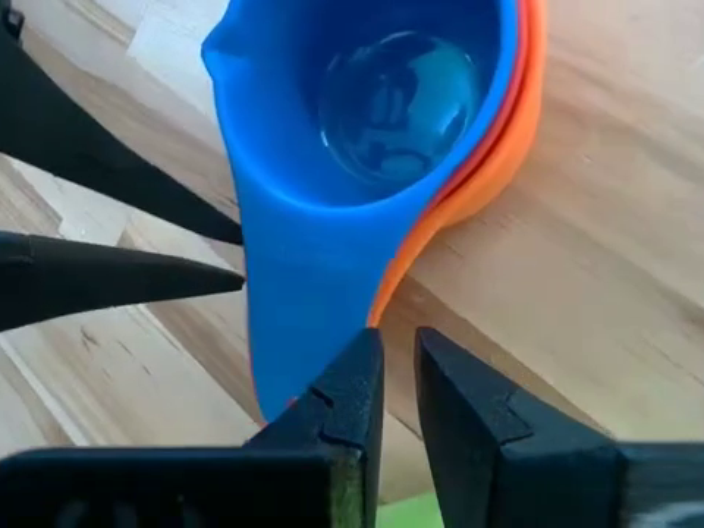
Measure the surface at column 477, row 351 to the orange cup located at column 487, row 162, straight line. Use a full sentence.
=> The segment joining the surface at column 477, row 351 and the orange cup located at column 487, row 162 has a length of 7.6 cm.
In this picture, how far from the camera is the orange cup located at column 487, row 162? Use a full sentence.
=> The range from the camera to the orange cup located at column 487, row 162 is 10.2 cm.
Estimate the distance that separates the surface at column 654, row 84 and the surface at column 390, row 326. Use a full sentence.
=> The straight-line distance between the surface at column 654, row 84 and the surface at column 390, row 326 is 11.0 cm.
